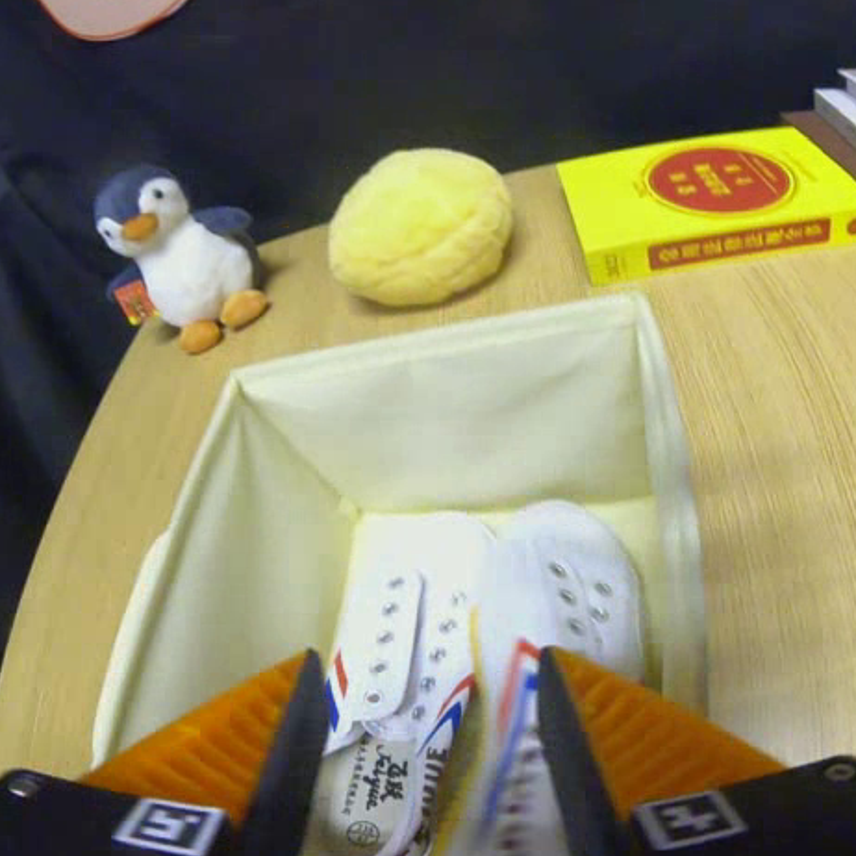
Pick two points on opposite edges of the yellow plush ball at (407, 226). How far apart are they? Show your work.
Real size ≈ 15.1 cm
Endpoints: (330, 226), (510, 226)
Size in the image = 510 - 330 = 180 px
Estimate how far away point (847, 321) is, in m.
0.365
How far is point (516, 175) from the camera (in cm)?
67.9
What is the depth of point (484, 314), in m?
0.503
